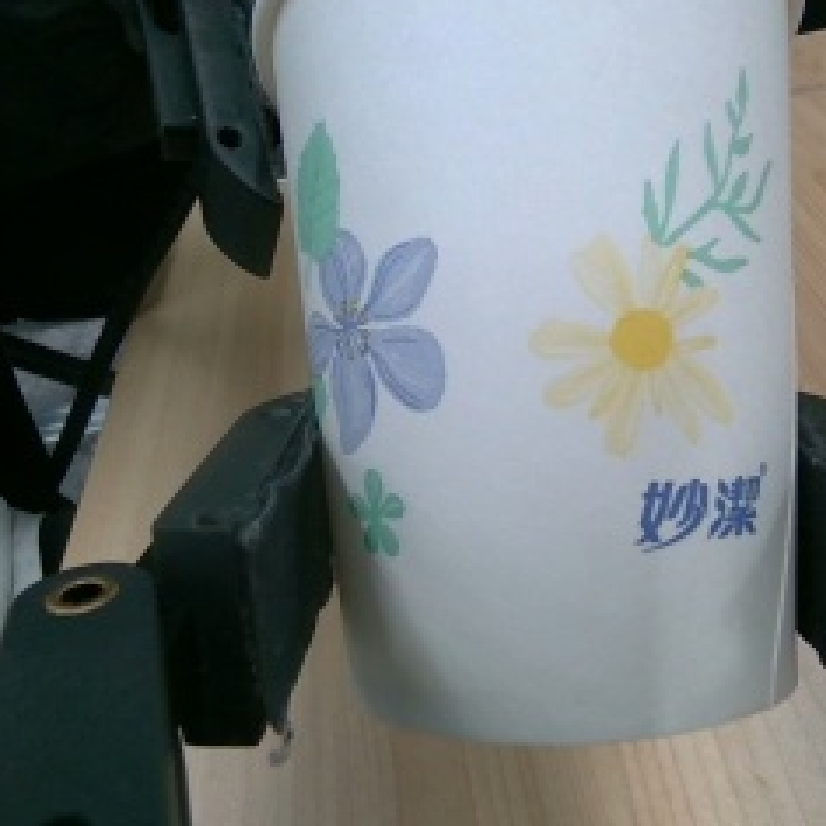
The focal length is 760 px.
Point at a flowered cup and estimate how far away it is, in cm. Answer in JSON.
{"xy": [533, 131], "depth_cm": 6.5}
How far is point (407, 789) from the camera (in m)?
0.200
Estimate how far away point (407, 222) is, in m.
0.067
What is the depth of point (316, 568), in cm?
8.3
